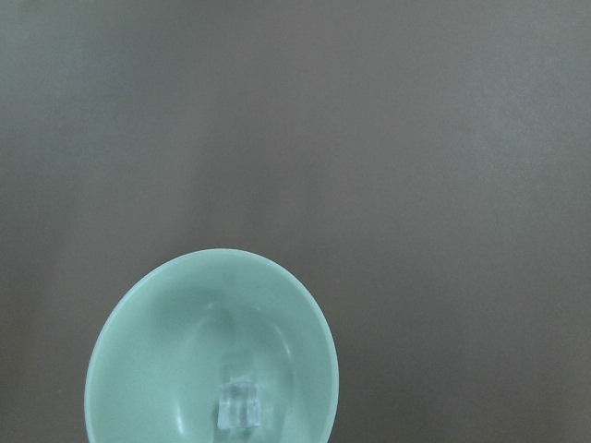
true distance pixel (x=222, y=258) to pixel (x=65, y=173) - 19.6 cm
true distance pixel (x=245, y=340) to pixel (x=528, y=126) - 23.4 cm
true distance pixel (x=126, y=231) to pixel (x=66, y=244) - 5.0 cm
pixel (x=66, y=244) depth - 32.5 cm
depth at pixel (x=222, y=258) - 23.6 cm
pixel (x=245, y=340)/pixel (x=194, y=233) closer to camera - pixel (x=245, y=340)
